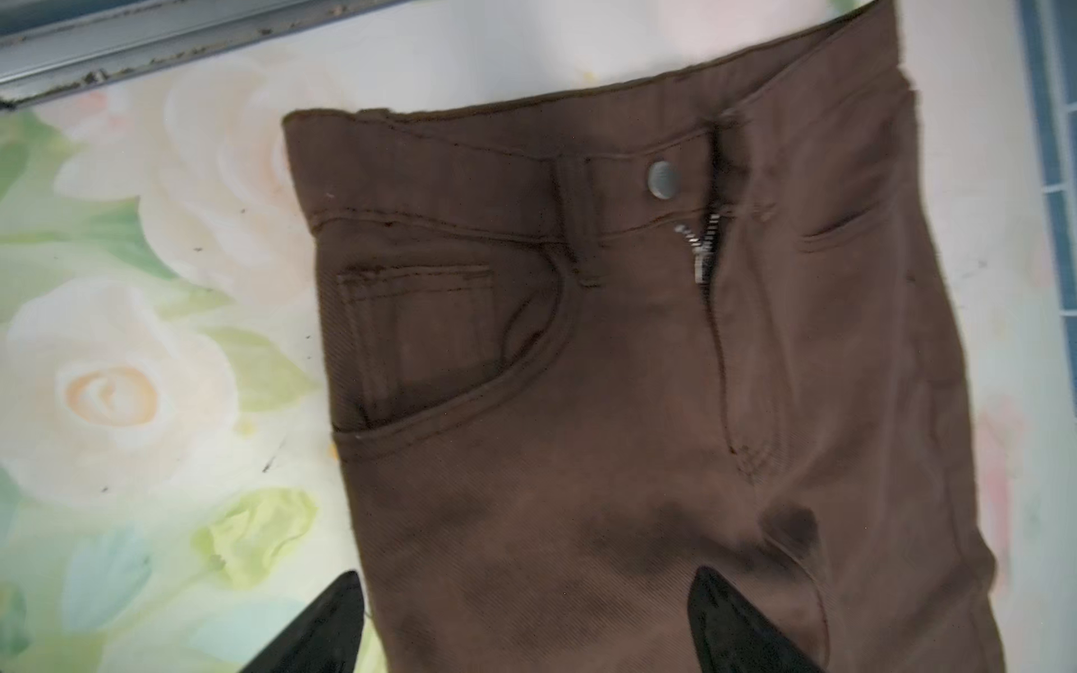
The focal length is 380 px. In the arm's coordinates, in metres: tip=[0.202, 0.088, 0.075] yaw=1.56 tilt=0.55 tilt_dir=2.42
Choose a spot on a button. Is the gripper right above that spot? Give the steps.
Button: at (663, 180)
Where the gripper would land: (465, 493)
Error right in the picture ≈ 0.095 m
Error up in the picture ≈ 0.126 m
Picture right, in the arm's axes = (cos(yaw), sin(yaw)) = (cos(1.56), sin(1.56)) = (0.011, 1.000)
Picture up, in the arm's axes = (-sin(yaw), cos(yaw)) = (-1.000, 0.011)
Move = error right * picture right + error up * picture up = 0.095 * (0.011, 1.000) + 0.126 * (-1.000, 0.011) = (-0.125, 0.096) m
Target = tip + move = (0.202, 0.088) + (-0.125, 0.096) = (0.077, 0.184) m
Length of the move = sqrt((-0.125)^2 + 0.096^2) = 0.158 m
Lined up (within 0.02 m)? 0.158 >= 0.02, so no
